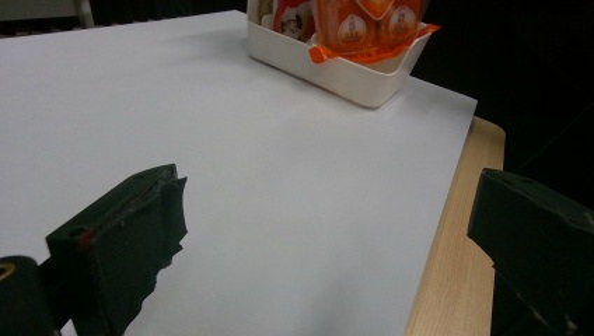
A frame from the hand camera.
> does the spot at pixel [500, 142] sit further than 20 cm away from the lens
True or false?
True
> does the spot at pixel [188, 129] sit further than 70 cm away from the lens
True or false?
False
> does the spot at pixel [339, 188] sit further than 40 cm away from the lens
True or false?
False
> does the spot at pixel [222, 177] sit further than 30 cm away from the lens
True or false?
False
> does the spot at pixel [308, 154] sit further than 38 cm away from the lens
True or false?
False
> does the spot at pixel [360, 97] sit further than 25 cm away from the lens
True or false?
True
